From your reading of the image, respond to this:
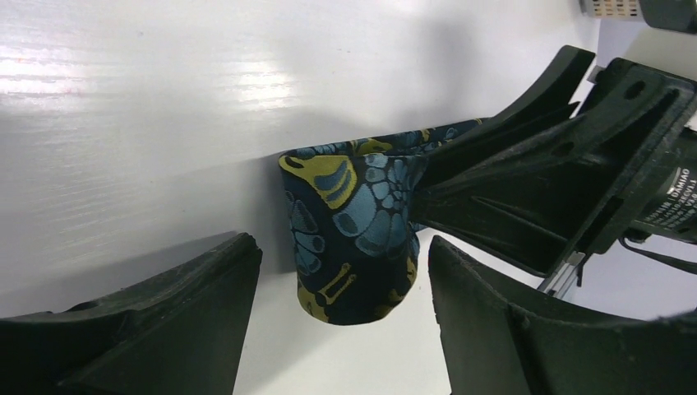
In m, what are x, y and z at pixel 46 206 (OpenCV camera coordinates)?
(-0.091, 0.001, 0.104)

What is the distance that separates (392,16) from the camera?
207 millimetres

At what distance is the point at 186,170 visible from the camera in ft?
0.436

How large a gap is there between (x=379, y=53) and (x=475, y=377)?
172 mm

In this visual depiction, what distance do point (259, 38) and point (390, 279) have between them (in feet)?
0.374

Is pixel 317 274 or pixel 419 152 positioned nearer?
pixel 317 274

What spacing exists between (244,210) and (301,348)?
0.084 meters

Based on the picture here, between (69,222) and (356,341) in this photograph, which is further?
(356,341)

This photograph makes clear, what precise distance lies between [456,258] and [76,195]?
12.0 cm

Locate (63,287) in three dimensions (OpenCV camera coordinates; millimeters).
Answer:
(-90, 27, 110)

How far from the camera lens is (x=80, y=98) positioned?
0.107m

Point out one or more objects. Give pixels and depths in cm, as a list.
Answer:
- table (164,99): 12.4 cm

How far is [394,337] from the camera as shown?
0.837 ft

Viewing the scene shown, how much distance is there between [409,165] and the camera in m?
0.159

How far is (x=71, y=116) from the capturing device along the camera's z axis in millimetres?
106

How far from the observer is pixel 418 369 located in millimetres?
288

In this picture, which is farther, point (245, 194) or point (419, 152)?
point (419, 152)

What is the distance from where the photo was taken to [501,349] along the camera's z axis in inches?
2.85
